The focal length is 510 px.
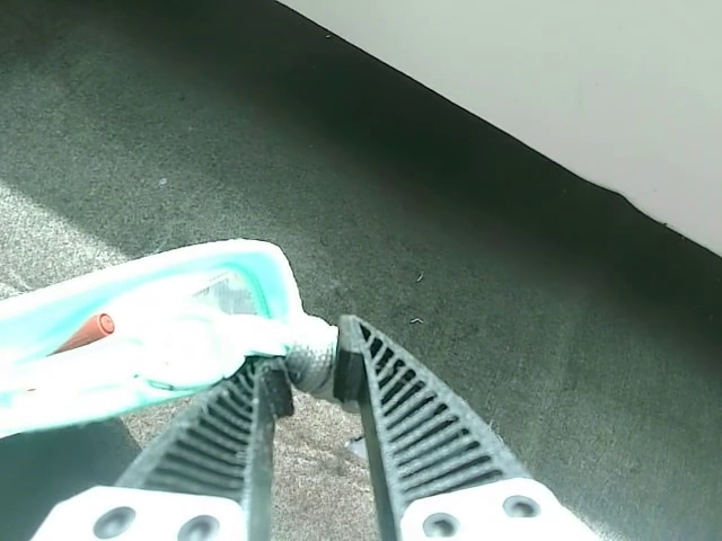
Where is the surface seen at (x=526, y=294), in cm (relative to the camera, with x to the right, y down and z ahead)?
(8.6, 1.4, 29.2)

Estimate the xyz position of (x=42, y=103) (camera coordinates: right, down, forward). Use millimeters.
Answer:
(-178, -90, 272)

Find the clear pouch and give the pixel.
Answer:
[137, 339]

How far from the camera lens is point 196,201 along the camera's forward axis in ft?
0.894

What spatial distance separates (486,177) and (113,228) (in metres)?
0.210

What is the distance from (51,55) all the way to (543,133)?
0.305 meters

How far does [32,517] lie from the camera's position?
0.739 ft

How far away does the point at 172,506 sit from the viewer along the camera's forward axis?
7.3cm

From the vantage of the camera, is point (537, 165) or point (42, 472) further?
point (537, 165)

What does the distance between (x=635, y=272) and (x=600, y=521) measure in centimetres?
14.3

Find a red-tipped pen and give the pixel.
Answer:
(96, 327)

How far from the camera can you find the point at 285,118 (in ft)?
0.973

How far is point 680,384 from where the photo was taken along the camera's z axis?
293mm

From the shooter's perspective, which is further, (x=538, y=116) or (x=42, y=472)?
(x=538, y=116)

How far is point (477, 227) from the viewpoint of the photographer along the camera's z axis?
0.981ft

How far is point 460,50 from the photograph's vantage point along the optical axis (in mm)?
334

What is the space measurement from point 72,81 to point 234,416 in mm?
262

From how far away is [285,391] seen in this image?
11.7 cm
